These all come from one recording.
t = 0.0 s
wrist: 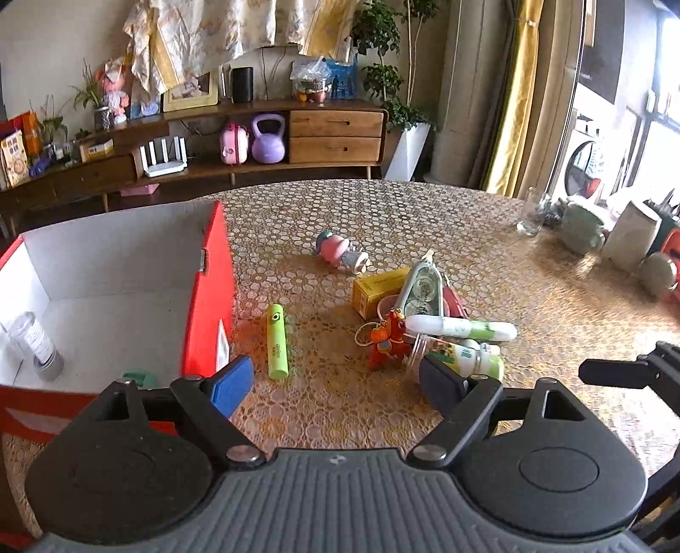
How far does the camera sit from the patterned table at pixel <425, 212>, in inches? Roughly 20.8 in.
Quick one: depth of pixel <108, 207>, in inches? Roughly 59.8 in.
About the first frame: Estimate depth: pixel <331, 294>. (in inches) Roughly 14.0 in.
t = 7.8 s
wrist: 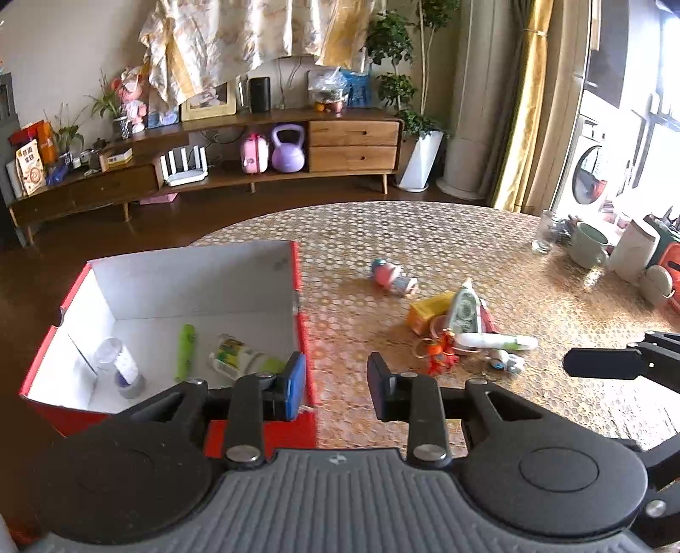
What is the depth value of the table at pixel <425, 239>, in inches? Roughly 22.7 in.
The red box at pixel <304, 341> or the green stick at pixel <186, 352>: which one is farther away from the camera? The green stick.
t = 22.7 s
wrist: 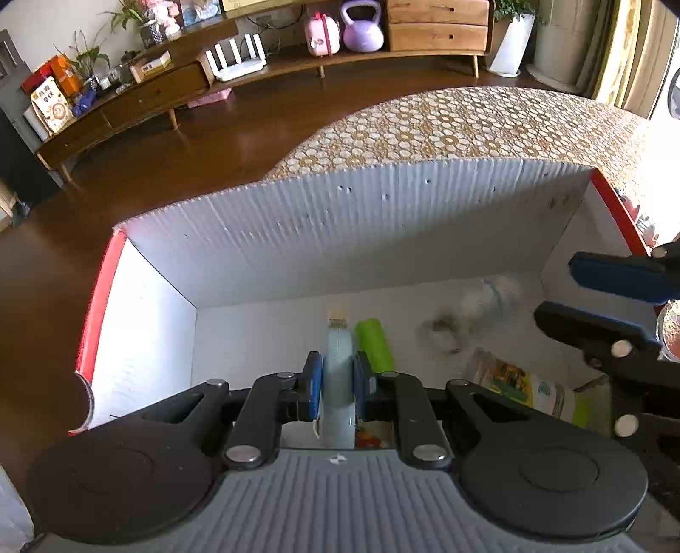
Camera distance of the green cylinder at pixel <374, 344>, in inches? Roughly 7.6 in.
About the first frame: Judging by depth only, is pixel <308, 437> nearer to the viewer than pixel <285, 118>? Yes.
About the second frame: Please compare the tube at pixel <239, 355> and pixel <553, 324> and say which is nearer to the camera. The tube at pixel <239, 355>.
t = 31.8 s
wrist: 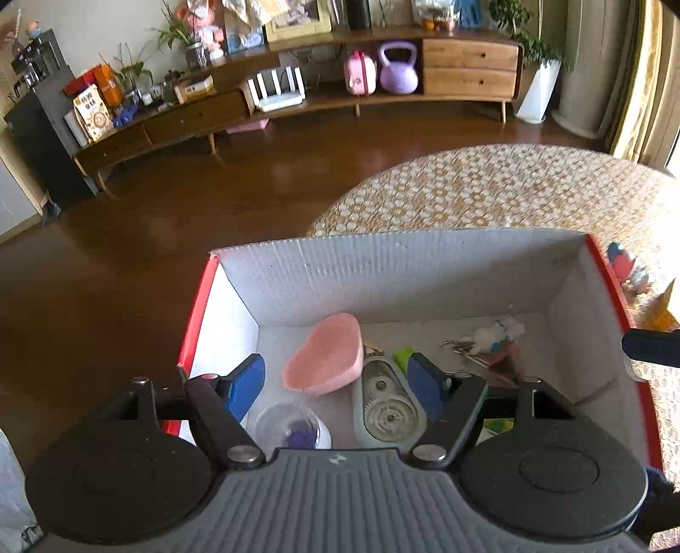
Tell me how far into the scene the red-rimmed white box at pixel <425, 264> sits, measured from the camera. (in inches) Roughly 8.5 in.
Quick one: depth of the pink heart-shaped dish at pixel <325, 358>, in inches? Roughly 9.2 in.
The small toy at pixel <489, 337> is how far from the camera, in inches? Roughly 9.7 in.
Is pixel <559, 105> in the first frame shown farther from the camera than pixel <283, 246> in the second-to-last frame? Yes.
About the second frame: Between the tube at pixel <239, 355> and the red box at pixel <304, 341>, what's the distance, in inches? Roughly 3.7 in.
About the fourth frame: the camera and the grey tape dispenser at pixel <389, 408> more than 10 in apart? No.
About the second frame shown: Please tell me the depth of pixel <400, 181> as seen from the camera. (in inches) Roughly 74.0 in.
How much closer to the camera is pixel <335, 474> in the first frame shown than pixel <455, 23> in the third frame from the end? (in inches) 50.7 in.
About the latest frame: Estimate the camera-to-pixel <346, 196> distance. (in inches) Roughly 15.6 in.
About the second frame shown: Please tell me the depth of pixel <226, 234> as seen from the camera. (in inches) Roughly 22.2 in.
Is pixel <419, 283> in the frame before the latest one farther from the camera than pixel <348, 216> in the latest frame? No.
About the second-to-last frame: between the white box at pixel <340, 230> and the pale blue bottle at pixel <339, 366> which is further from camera The white box.
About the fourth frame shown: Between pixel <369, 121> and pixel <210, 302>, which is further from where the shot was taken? Pixel <369, 121>.
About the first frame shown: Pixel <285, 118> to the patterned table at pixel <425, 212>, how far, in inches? Roughly 49.2 in.
